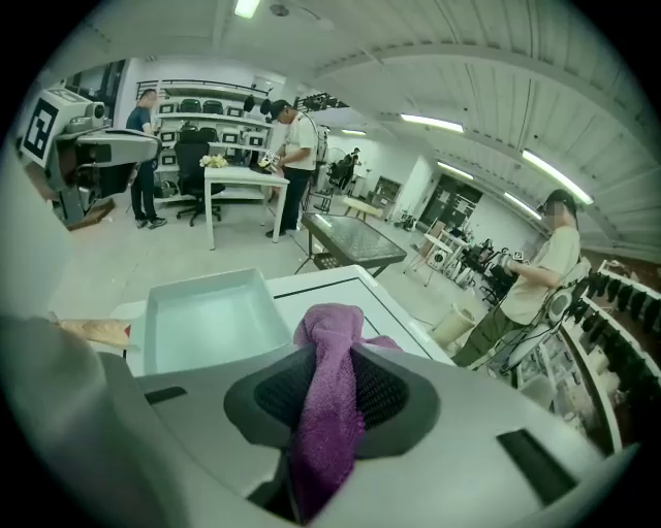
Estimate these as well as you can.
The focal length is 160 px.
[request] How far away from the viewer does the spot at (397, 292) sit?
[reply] 1924 mm
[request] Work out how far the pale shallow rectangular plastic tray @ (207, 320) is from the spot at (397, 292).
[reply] 2013 mm
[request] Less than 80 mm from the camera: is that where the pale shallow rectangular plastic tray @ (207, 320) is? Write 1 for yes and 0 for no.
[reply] 0
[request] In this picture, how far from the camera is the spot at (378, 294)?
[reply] 404 mm
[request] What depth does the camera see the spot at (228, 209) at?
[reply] 2289 mm
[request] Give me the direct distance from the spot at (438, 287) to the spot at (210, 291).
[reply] 3049 mm
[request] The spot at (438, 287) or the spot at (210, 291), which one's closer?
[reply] the spot at (210, 291)
